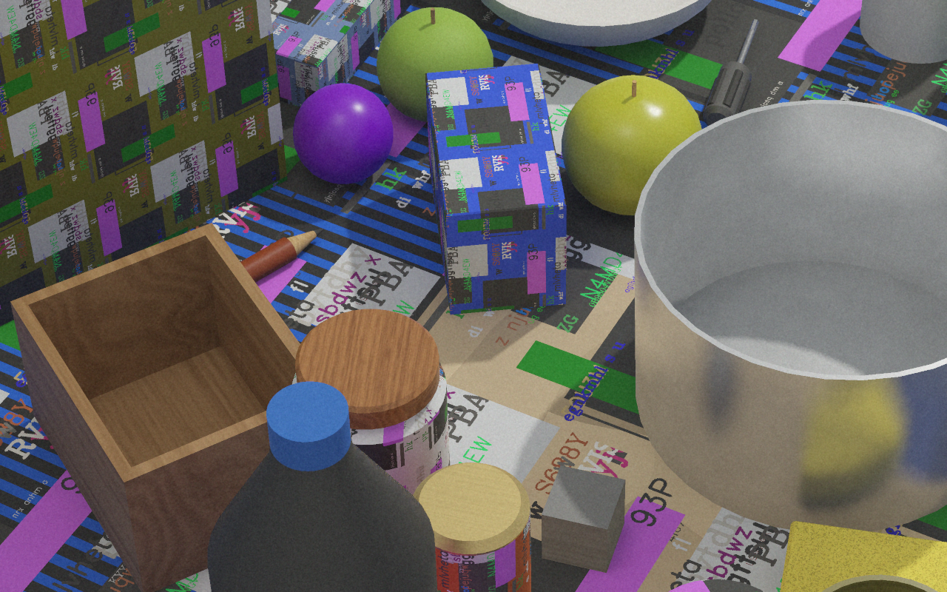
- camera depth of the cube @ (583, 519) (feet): 4.2
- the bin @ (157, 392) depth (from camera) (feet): 4.6
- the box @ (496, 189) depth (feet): 4.6
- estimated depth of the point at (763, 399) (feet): 4.1
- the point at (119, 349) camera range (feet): 4.5
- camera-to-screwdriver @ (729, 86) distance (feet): 5.0
